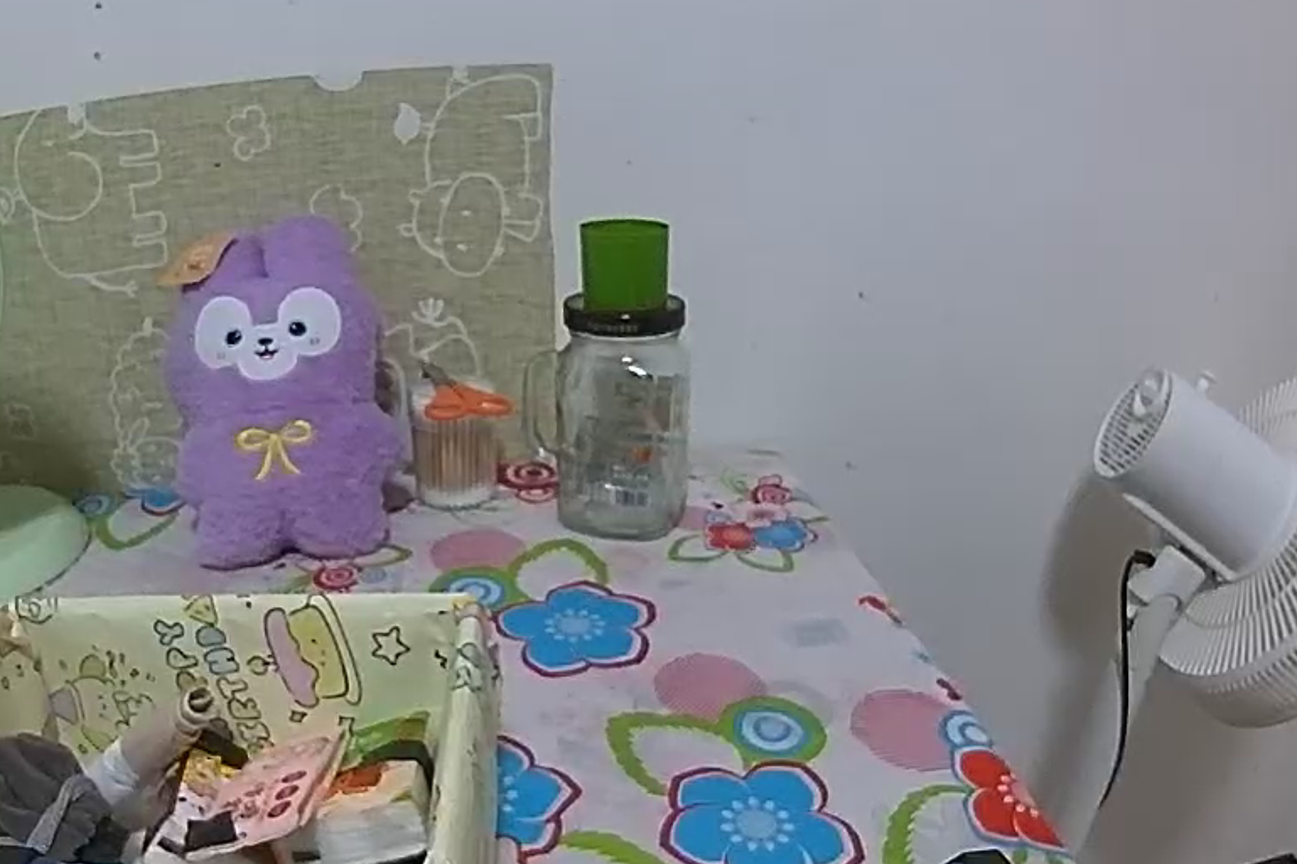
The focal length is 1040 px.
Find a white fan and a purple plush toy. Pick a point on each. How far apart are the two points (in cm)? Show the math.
White fan: at (1296, 508), depth ≈ 58.3 cm
Purple plush toy: at (284, 454), depth ≈ 59.5 cm
Offset across the image ≈ 69.7 cm
Depth offset = 59.5 − 58.3 = 1.2 cm
Straight-line distance = √(offset across the image² + depth offset²) = √(69.7² + 1.2²) = 69.7 cm
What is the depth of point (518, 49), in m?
0.622
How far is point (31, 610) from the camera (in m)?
0.381
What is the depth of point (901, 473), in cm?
77.8
